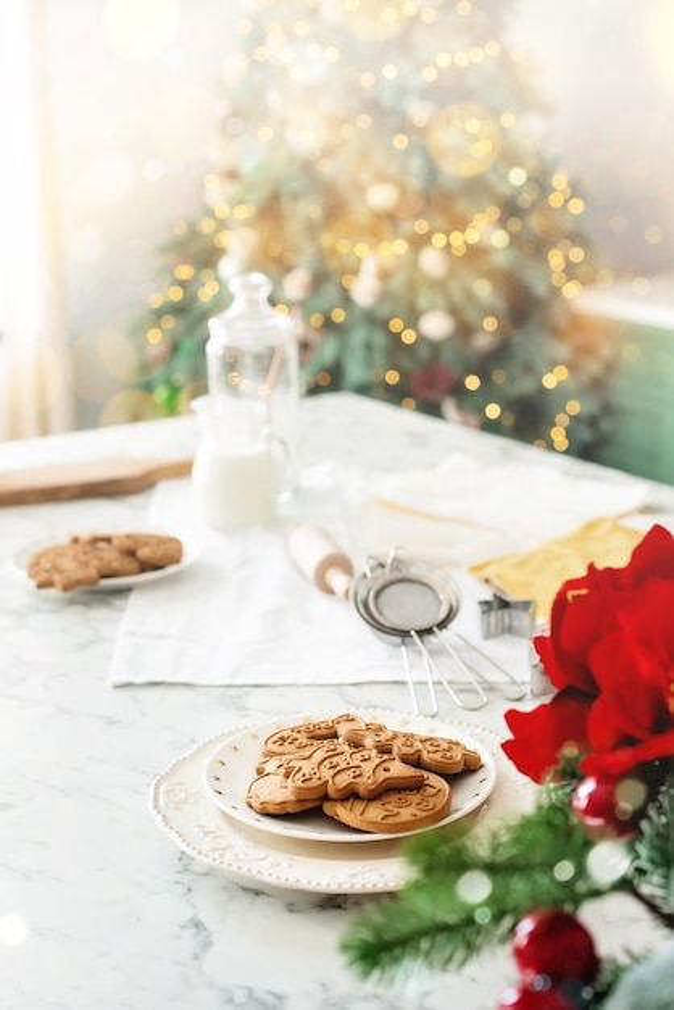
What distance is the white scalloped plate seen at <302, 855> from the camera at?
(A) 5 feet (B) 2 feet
A
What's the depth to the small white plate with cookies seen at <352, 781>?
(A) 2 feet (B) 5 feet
B
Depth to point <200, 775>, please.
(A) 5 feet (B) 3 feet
A
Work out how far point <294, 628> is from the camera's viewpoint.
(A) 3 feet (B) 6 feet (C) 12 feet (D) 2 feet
B
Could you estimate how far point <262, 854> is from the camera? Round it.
5 feet
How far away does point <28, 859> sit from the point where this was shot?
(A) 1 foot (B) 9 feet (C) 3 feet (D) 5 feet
D
